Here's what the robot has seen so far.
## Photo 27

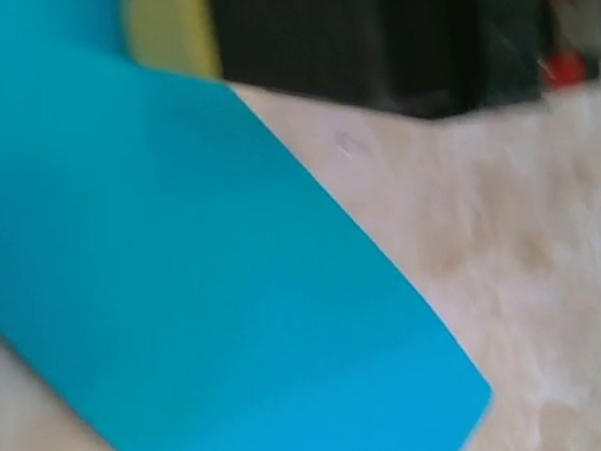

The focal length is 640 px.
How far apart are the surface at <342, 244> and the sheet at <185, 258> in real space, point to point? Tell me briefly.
Looks like 60 millimeters.
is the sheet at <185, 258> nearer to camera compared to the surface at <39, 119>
No.
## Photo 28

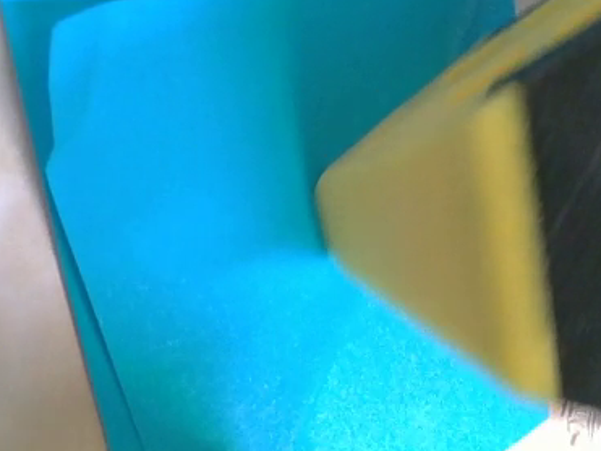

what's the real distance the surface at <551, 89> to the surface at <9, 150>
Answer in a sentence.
It comes to 54 millimeters.
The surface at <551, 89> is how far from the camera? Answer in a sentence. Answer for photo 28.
I'd say 53 millimeters.
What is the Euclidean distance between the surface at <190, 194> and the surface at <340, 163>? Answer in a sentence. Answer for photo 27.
The distance is about 61 millimeters.
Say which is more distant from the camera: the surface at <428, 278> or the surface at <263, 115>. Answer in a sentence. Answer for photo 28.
I'd go with the surface at <263, 115>.
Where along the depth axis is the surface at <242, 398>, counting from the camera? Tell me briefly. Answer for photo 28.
90 millimeters or so.
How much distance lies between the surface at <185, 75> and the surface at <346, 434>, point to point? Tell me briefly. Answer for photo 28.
Somewhere around 61 millimeters.
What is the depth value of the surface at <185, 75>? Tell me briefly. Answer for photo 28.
Somewhere near 83 millimeters.
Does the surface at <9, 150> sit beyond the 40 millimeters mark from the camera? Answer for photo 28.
Yes.
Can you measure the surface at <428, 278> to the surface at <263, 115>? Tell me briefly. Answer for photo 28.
~35 millimeters
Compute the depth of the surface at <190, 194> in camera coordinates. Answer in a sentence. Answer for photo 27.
Its depth is about 168 millimeters.
